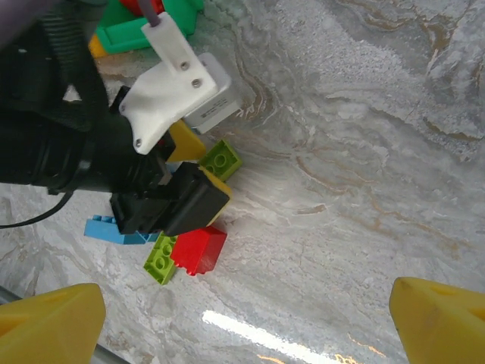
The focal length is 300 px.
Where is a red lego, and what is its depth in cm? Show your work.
Pixel: (198, 248)
Edge pixels: (176, 240), (217, 257)
Size in pixels = √((217 − 176)² + (257 − 240)²) = 44 px
Real size ≈ 4.2 cm
Distance = focal length × real size ÷ size in pixels = 300 × 4.2 ÷ 44 = 28.6 cm
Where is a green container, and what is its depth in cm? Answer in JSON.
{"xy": [120, 34], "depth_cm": 34.3}
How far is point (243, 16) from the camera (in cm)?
32.3
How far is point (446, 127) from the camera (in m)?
0.221
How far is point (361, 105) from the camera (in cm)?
25.2
